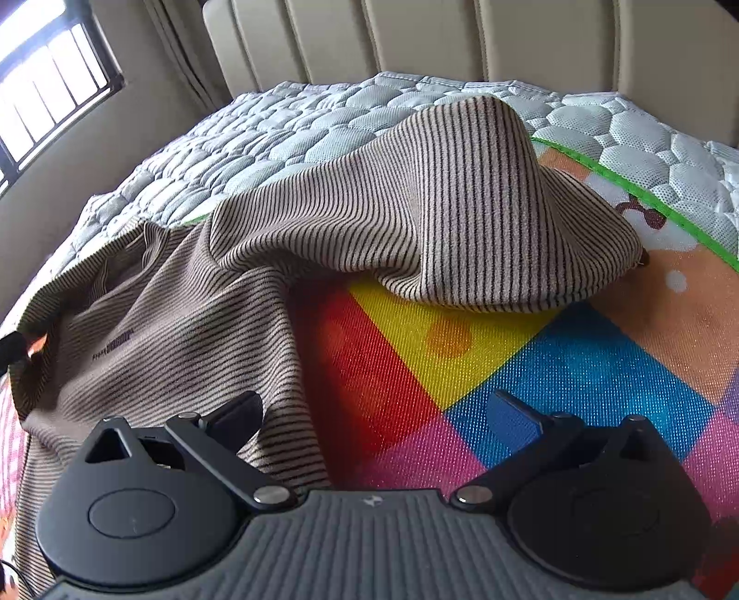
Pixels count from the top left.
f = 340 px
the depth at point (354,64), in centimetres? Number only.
48.5

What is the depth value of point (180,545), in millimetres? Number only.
39

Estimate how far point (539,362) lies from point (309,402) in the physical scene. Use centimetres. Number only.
11.3

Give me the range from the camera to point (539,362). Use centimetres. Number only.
14.6

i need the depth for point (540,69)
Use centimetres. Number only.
32.0

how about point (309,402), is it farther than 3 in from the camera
Yes.

